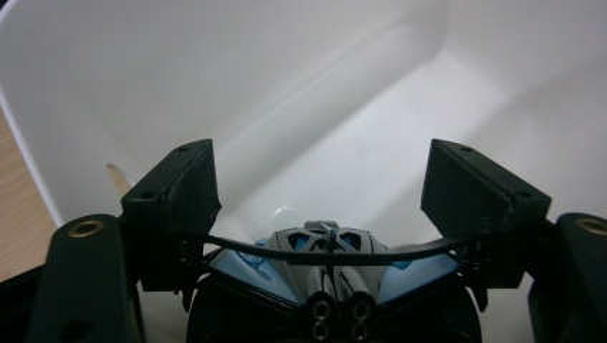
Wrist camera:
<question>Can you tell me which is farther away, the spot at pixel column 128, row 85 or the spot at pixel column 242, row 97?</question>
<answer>Looks like the spot at pixel column 242, row 97.</answer>
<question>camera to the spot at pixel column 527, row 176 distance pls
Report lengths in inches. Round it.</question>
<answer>Somewhere near 9 inches.</answer>
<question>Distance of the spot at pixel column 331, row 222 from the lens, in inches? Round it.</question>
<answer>I'd estimate 9 inches.</answer>
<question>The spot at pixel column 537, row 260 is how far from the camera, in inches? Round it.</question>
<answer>Somewhere near 3 inches.</answer>
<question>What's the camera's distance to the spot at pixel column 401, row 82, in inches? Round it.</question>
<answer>I'd estimate 10 inches.</answer>
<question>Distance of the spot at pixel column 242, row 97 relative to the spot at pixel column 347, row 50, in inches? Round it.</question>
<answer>Roughly 4 inches in a straight line.</answer>
